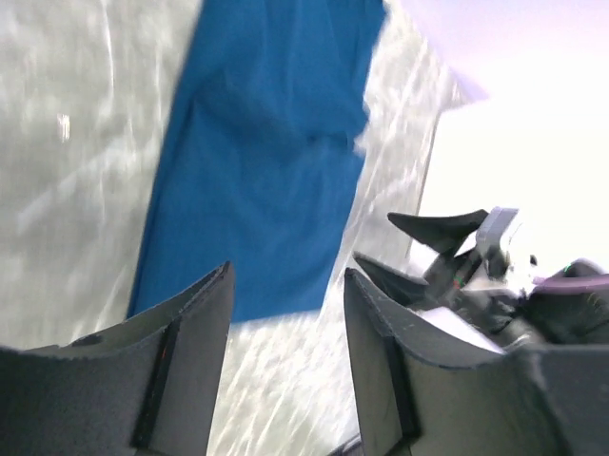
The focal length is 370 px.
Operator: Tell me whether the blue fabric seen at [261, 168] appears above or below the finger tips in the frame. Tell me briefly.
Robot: The blue fabric seen at [261, 168] appears above the finger tips in the frame.
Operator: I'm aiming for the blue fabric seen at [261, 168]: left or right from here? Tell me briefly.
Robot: Confirmed: left.
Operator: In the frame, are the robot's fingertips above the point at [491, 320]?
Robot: Yes.
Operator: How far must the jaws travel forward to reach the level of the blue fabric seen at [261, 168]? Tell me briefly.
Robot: 19.0 centimeters or so.
